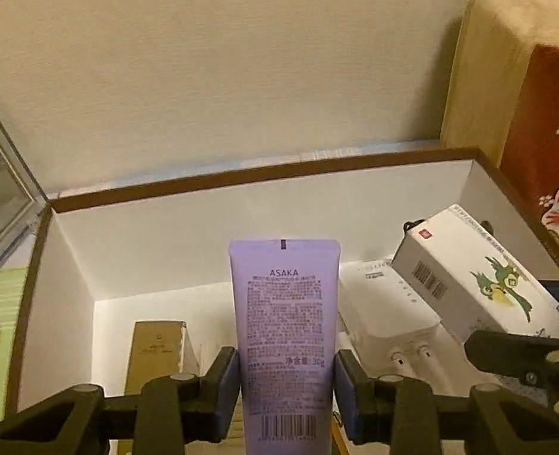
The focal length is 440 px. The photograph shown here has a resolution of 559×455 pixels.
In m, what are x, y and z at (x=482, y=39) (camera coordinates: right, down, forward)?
(0.188, -0.178, 0.356)

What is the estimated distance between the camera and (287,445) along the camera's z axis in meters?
0.139

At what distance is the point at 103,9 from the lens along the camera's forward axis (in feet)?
1.205

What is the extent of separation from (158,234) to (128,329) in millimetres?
89

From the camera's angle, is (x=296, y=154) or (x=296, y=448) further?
(x=296, y=154)

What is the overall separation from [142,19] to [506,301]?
1.296ft

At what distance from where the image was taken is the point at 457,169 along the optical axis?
34.4cm

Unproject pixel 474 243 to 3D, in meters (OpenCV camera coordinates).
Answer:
(0.088, 0.006, 0.186)

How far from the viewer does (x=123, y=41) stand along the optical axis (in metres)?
0.395

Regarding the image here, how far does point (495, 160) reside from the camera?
333 mm

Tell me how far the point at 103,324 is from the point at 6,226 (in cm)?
16.7

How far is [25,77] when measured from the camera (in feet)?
1.265

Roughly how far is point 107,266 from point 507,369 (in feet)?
0.980

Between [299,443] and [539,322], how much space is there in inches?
4.40

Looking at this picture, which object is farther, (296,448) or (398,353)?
(398,353)

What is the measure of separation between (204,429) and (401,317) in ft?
0.747

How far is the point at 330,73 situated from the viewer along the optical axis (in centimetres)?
47.4

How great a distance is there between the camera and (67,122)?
434mm

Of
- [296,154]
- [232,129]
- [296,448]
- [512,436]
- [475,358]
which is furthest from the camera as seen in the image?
[296,154]

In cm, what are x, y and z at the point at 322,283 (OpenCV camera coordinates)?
(1.5, 2.0, 15.9)

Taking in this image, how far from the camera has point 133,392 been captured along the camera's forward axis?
245mm

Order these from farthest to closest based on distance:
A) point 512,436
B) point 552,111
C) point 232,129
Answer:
point 232,129, point 552,111, point 512,436

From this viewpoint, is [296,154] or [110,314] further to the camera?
[296,154]
